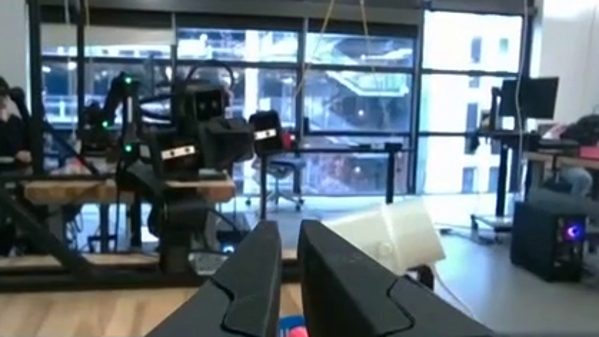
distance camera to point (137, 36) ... 402.9 cm
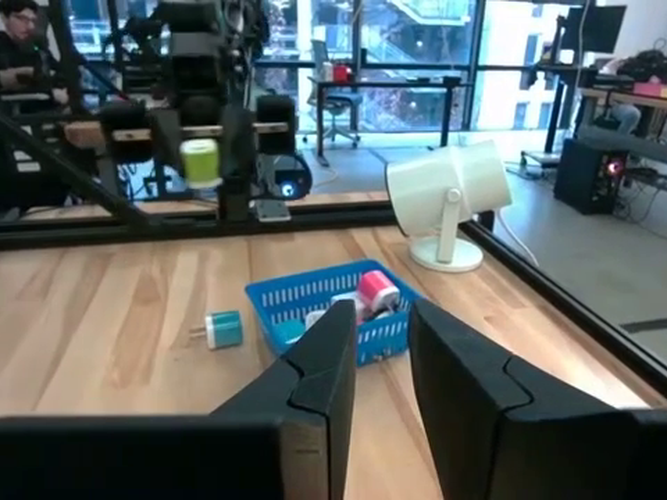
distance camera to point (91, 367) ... 42.7 cm
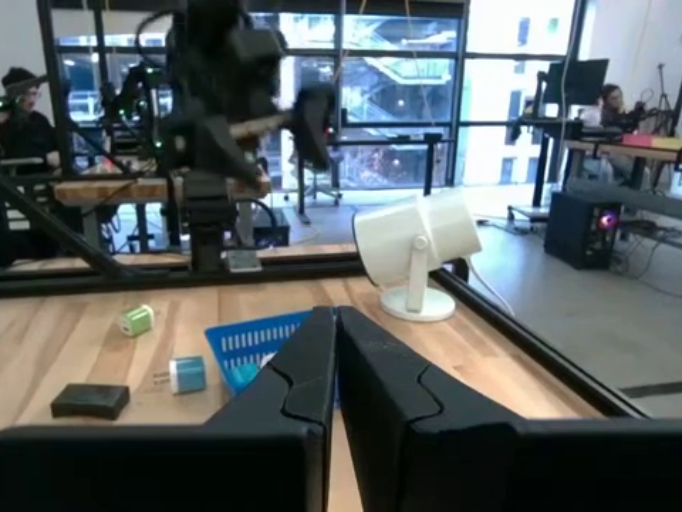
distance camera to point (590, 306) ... 270.5 cm
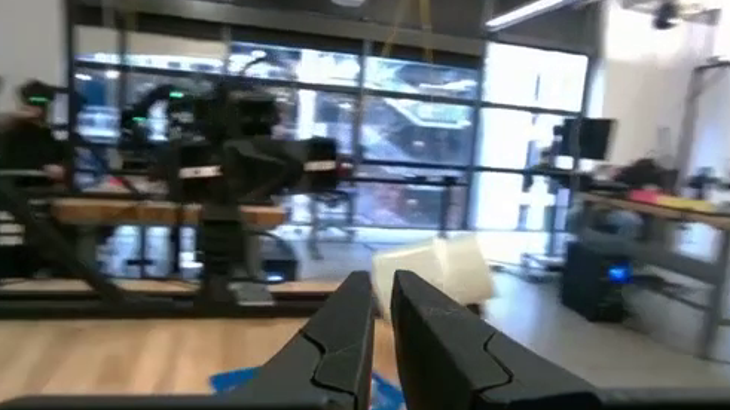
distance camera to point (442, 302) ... 8.8 cm
